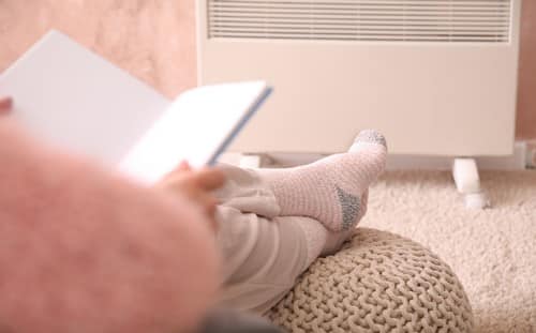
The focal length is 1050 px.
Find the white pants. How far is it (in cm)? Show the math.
Pixel: (257, 243)
Edges: (244, 169), (268, 308)
Span in pixels = √((268 − 244)² + (308 − 169)²) = 141 px
Physical span ≈ 16.9 cm
Distance = focal length × physical span ÷ span in pixels = 1050 × 16.9 ÷ 141 = 125.9 cm
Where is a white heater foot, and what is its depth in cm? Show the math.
Pixel: (469, 183)
Edges: (459, 159), (479, 208)
Span in pixels = √((479 − 459)² + (208 − 159)²) = 53 px
Physical span ≈ 10.7 cm
Distance = focal length × physical span ÷ span in pixels = 1050 × 10.7 ÷ 53 = 212.0 cm
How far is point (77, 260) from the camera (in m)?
0.79
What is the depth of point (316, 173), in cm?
143.8
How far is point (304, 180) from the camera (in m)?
1.41
